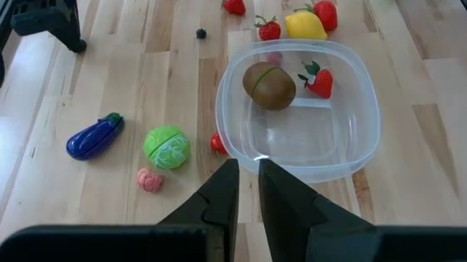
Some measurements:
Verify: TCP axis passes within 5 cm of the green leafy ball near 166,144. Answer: Nope
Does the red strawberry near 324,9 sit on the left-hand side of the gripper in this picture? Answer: Nope
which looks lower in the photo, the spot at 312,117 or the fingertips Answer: In the photo, the fingertips appear lower than the spot at 312,117.
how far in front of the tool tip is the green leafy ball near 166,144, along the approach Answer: The remaining forward travel before the fingers are even with the green leafy ball near 166,144 is 17.1 cm.
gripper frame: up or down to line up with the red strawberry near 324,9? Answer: In the gripper's own frame, pointing straight at the red strawberry near 324,9 requires the gripper to move up.
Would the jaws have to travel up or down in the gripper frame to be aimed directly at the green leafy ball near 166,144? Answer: In the gripper's own frame, the vertical direction toward the green leafy ball near 166,144 is down.
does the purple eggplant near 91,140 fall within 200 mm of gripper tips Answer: Nope
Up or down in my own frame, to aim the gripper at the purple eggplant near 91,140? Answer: In the gripper's own frame, the vertical direction toward the purple eggplant near 91,140 is down.
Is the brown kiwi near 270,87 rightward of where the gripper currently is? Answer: Yep
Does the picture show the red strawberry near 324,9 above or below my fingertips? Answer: In the picture, the red strawberry near 324,9 is above the fingertips.
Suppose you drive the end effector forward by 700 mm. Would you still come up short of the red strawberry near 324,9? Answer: Nope
